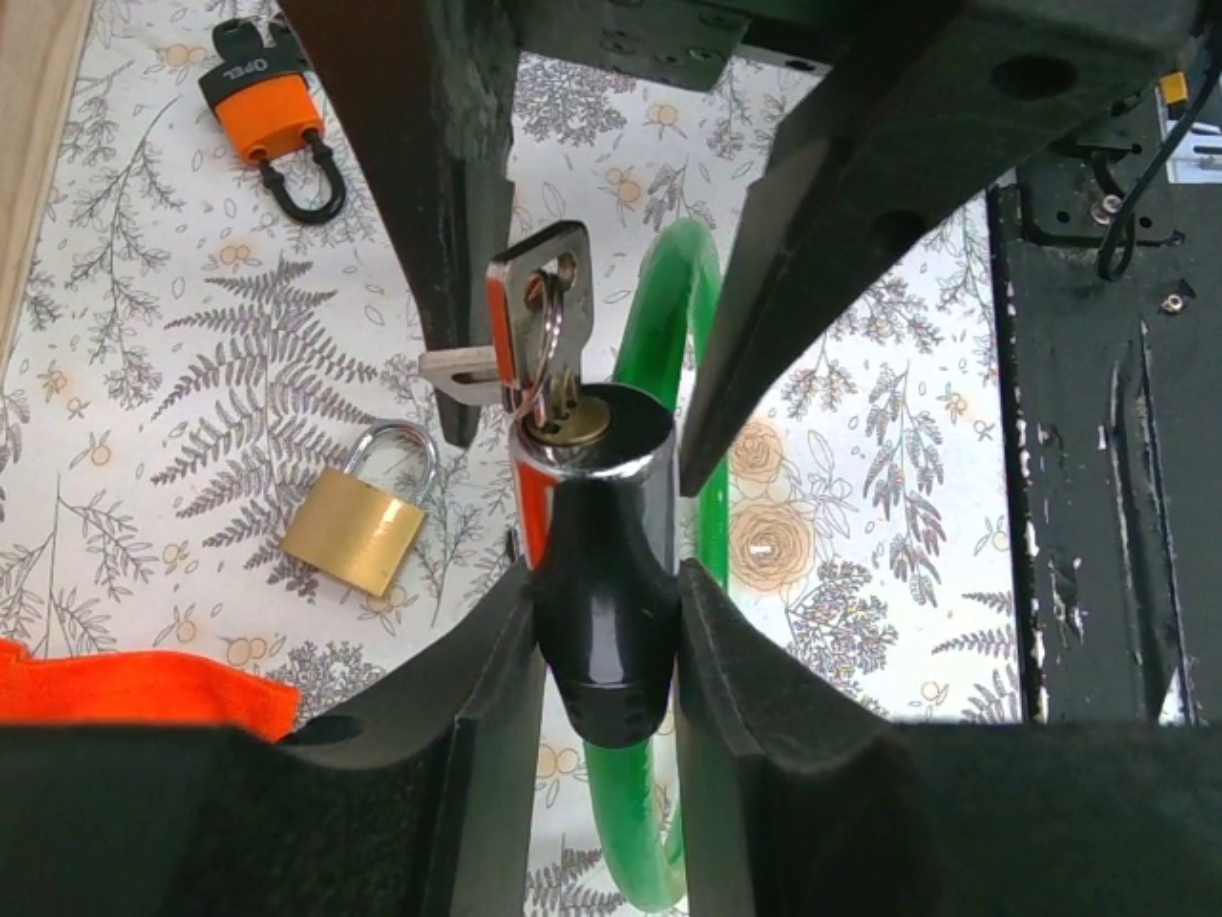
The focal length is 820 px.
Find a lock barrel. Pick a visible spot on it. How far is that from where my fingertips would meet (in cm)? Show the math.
Where the fingertips would meet: at (612, 571), depth ≈ 14.9 cm
Lock barrel: at (600, 482), depth ≈ 9.7 cm
Ahead = object depth - fingertip depth = 9.7 - 14.9 = -5.2 cm
Right of the fingertips ≈ -0.1 cm
Down from the fingertips ≈ -1.7 cm
Total distance = √(ahead² + right² + down²) = √((-5.2)² + (-0.1)² + (-1.7)²) = 5.5 cm
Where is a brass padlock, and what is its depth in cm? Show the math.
Pixel: (354, 530)
Edges: (323, 472), (420, 526)
Apparent span = √((420 - 323)² + (526 - 472)²) = 111 px
Real span ≈ 4.6 cm
Distance = focal length · real span / apparent span = 820 · 4.6 / 111 = 34.0 cm
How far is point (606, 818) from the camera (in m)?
0.15
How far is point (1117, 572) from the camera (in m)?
0.35
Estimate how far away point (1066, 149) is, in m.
0.39
